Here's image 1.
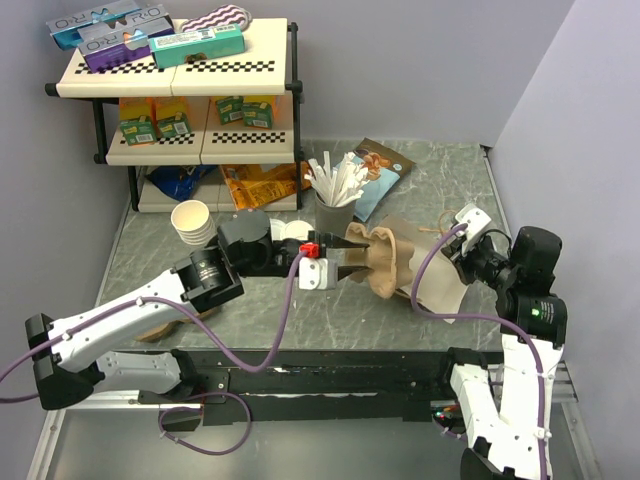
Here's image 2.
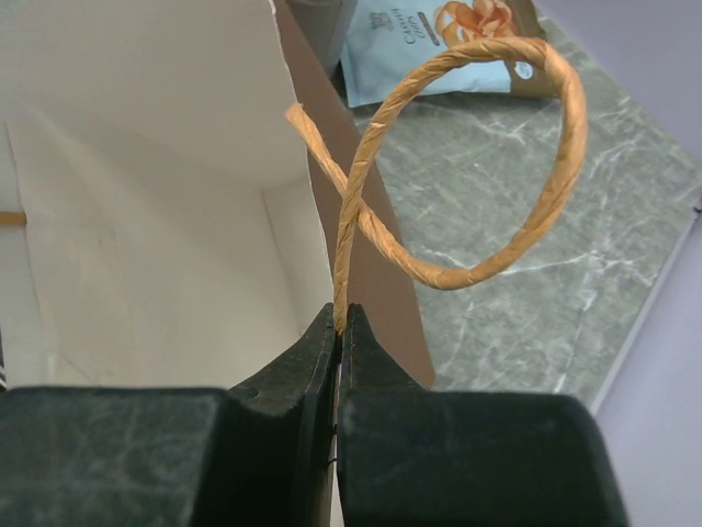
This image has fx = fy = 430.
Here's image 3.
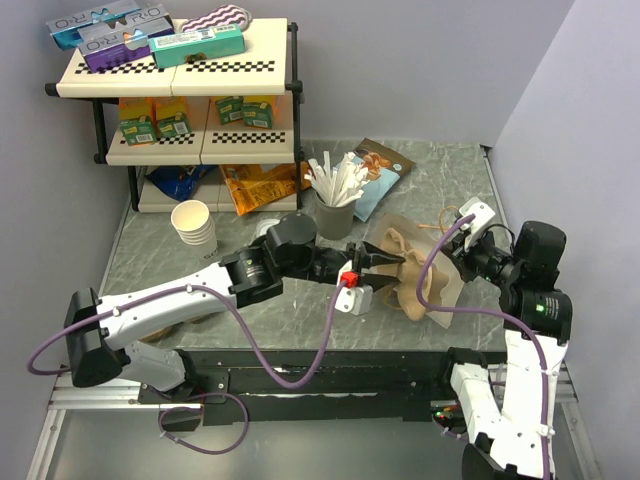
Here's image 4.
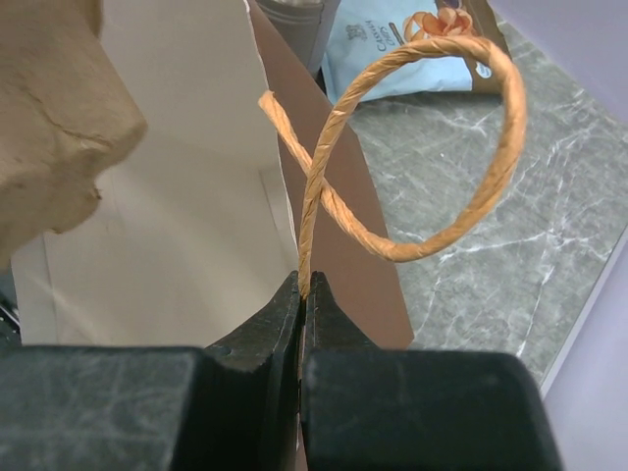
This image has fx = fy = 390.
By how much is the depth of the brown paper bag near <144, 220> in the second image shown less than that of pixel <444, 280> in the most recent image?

0.100 m

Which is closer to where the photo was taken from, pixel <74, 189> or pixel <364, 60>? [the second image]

pixel <74, 189>

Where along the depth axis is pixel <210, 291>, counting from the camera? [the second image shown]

0.375 m

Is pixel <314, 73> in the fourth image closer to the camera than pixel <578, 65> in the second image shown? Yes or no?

yes

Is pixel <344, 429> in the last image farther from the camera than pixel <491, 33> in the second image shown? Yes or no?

no

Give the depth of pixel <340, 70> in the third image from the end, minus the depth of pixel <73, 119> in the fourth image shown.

0.371 m

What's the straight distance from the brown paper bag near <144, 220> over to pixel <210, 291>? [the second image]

0.082 m

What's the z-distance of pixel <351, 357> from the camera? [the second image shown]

0.097 m

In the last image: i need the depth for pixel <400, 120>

0.512 m

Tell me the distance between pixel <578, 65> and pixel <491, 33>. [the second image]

0.168 m

